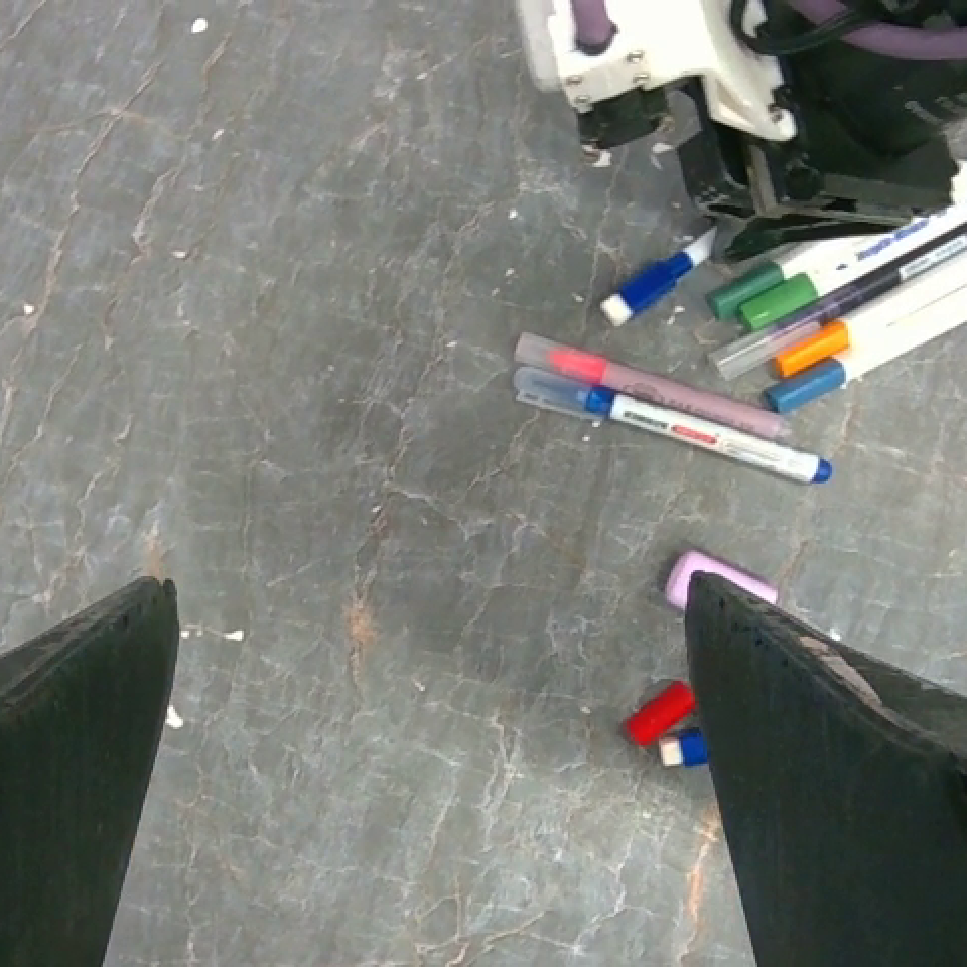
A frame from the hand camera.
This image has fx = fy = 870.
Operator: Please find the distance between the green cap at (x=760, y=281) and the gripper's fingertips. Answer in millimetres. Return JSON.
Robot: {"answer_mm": 272}
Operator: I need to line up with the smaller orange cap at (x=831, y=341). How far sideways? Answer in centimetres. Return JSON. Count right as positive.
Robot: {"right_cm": 16.4}
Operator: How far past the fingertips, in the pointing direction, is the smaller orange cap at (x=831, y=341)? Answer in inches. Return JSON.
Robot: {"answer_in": 7.5}
